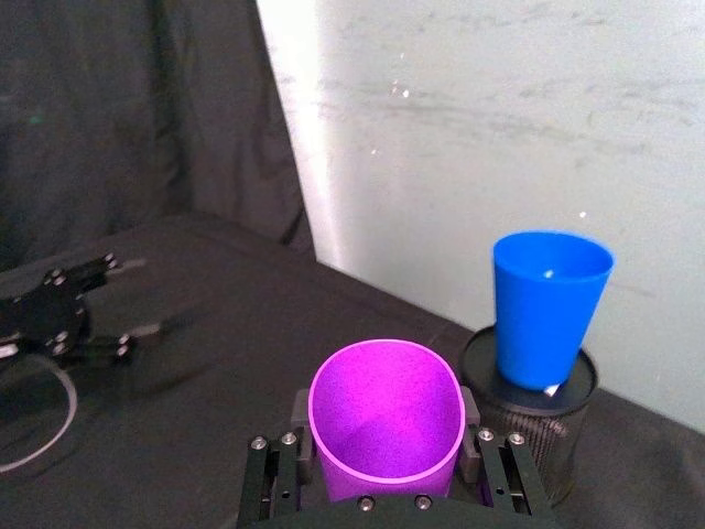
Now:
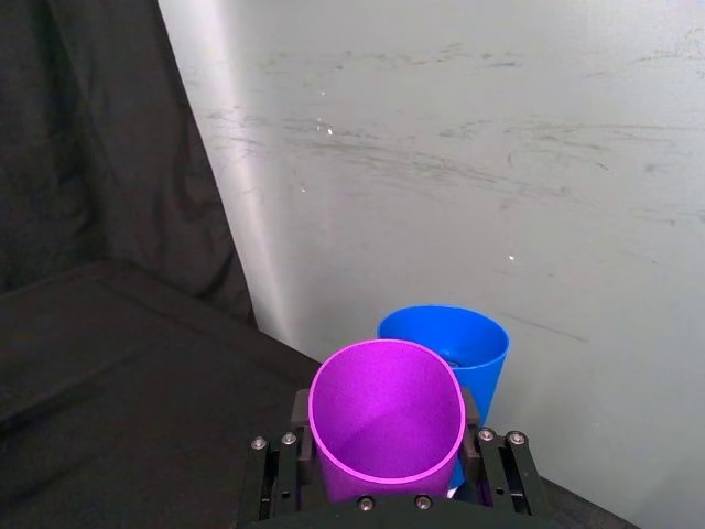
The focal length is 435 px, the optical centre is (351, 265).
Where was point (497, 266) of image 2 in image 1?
[567, 223]
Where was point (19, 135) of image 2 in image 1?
[126, 92]
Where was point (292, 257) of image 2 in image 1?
[357, 217]
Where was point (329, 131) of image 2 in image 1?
[405, 93]
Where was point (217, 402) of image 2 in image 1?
[314, 326]
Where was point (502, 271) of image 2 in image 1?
[572, 228]
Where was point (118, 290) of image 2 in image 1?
[208, 236]
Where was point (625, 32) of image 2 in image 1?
out of view
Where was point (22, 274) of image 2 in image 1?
[122, 220]
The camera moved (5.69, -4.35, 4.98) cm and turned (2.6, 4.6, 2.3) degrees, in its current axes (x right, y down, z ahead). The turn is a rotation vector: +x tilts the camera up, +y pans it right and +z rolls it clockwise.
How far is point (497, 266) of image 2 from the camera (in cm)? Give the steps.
Match in image 1: (567, 223)
Lens distortion: small
With the camera's turn undone = (567, 223) rotated by (-2.6, -4.6, -2.3) degrees = (523, 236)
Shift in y = 236 - 266 = -30 px
Pixels from centre = 236 - 265 = -29 px
Depth = (focal length * move down - pixels from centre * move ahead) / shift = (435 * (-4.35) - (-29) * 4.98) / (-30) = (-1892.25 - (-144.42)) / (-30) = -1747.83 / (-30) = 58.3 cm
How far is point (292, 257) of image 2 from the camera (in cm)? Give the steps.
Match in image 1: (357, 217)
Lens distortion: small
With the camera's turn undone = (357, 217) rotated by (-2.6, -4.6, -2.3) degrees = (321, 237)
Shift in x = 321 - 292 = 29 px
Pixels from centre = 321 - 351 = -30 px
Depth = (focal length * move right - pixels from centre * move ahead) / shift = (435 * 5.69 - (-30) * 4.98) / 29 = (2475.15 - (-149.4)) / 29 = 2624.55 / 29 = 90.5 cm
